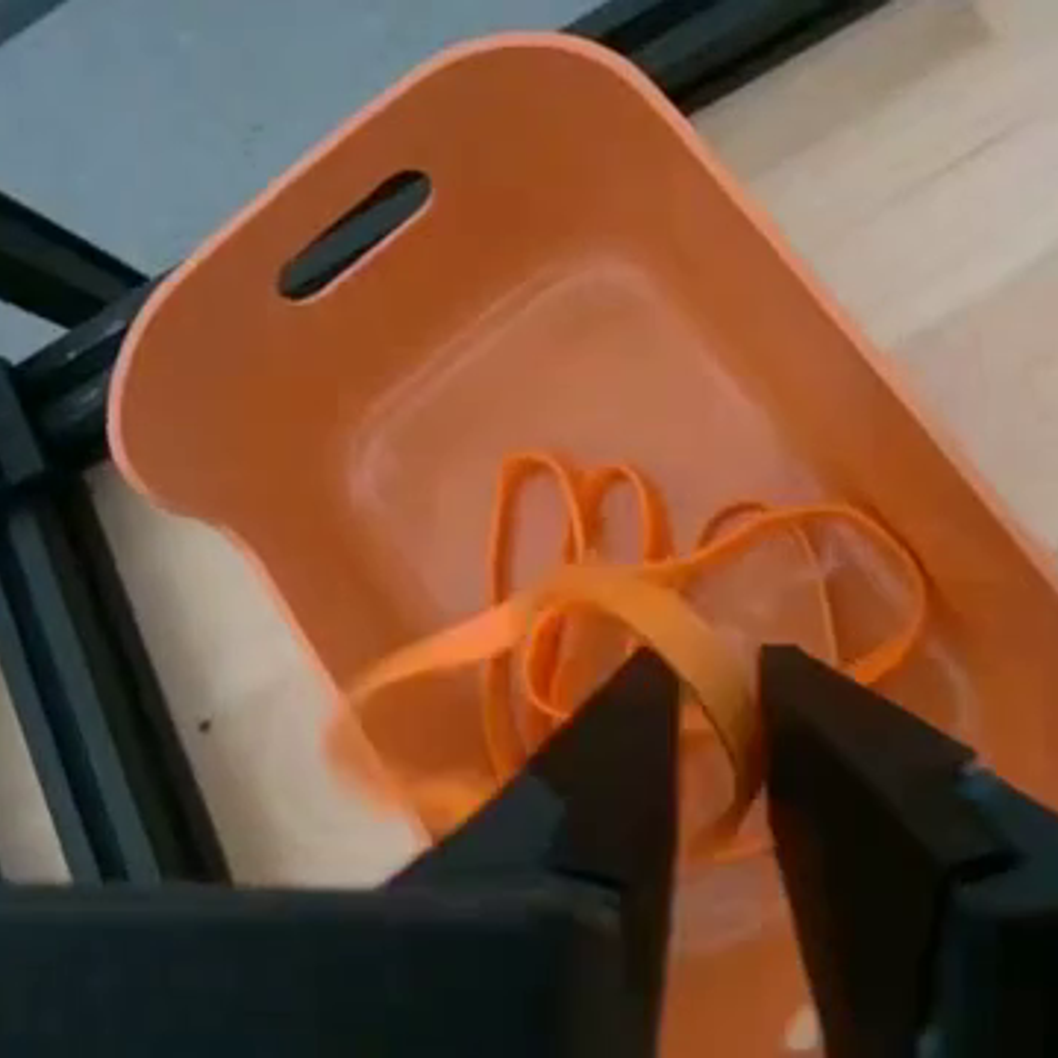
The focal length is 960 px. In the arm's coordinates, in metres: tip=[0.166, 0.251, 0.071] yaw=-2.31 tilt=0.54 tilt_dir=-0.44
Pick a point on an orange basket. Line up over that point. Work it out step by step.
Orange basket: pixel (268, 383)
Going straight down, the gripper lands at: (753, 702)
Gap right in the image ≈ -0.084 m
Gap up in the image ≈ 0.058 m
Image right, in the arm's axes = (cos(yaw), sin(yaw)) = (cos(-2.31), sin(-2.31)) = (-0.674, -0.739)
Image up, in the arm's axes = (-sin(yaw), cos(yaw)) = (0.739, -0.674)
Move = gap right · image right + gap up · image up = -0.084 · (-0.674, -0.739) + 0.058 · (0.739, -0.674) = (0.099, 0.023) m
Goal = tip + move = (0.166, 0.251) + (0.099, 0.023) = (0.265, 0.274) m
Distance to move = √(0.099² + 0.023²) = 0.102 m
Lined up to begin with (within 0.02 m)? 0.102 ≥ 0.02, so no
